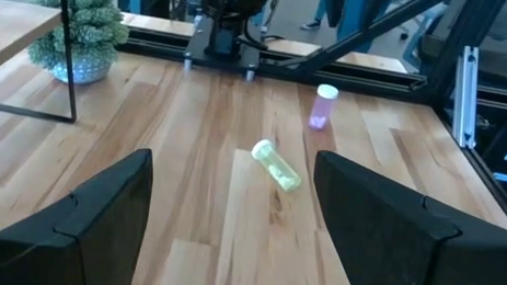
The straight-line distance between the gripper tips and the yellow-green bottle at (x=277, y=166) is 31.3 centimetres.
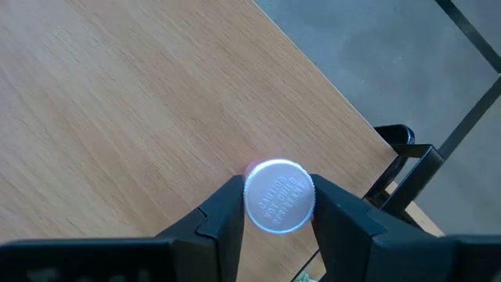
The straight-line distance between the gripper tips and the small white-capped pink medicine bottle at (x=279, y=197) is 1.7 centimetres.
